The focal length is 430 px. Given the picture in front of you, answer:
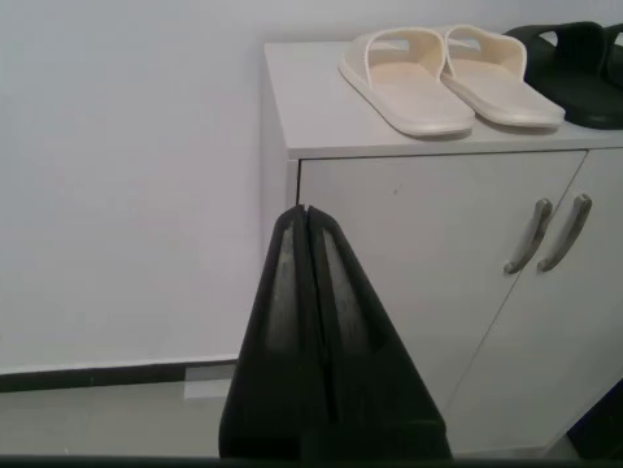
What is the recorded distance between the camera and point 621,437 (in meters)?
0.756

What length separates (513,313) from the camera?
46.4 cm

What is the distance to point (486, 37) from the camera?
0.384 m

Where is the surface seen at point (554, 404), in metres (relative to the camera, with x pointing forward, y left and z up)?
(0.630, -0.344, -0.244)

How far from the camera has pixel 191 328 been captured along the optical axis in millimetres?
765

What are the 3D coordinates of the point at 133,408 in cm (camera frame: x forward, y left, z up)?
(79.7, 35.4, -34.6)

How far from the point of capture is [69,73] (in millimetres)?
462

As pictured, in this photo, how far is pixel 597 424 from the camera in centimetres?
78.7

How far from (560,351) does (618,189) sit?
0.241 meters

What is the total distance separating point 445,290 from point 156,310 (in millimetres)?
506

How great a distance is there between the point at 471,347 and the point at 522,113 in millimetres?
281

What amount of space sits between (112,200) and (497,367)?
54.8 cm

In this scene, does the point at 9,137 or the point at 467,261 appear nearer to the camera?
the point at 467,261

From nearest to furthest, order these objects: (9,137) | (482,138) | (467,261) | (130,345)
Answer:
(482,138) < (467,261) < (9,137) < (130,345)

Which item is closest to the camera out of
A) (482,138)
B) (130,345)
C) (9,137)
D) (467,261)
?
(482,138)

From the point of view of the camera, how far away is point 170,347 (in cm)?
79.1

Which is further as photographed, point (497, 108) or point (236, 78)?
point (236, 78)

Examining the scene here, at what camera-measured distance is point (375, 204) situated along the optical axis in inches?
13.02

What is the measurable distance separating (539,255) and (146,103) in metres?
0.458

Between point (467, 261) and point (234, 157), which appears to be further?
point (234, 157)

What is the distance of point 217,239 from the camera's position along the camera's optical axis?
0.645 metres

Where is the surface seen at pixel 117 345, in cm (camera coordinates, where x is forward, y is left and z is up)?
(76.0, 36.7, -21.0)

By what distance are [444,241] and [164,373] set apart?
66.9 cm
